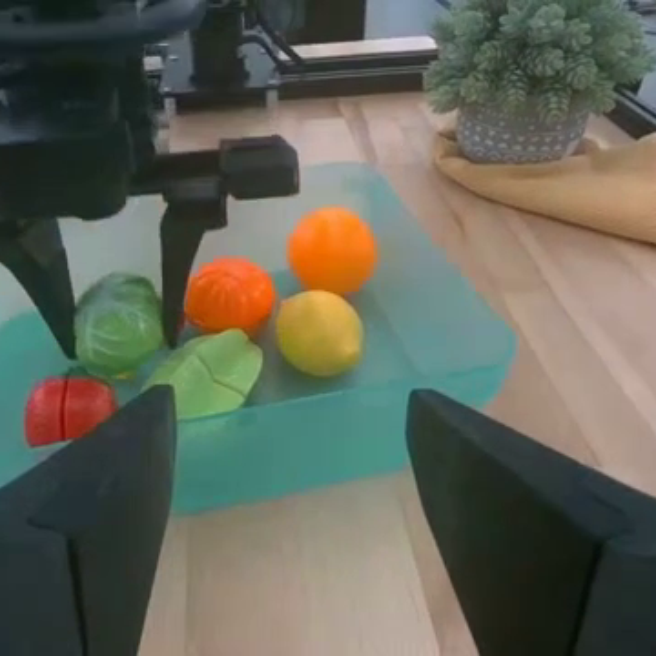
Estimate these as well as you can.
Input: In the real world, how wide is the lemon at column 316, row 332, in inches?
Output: About 1.7 in
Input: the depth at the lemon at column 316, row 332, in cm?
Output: About 29.4 cm
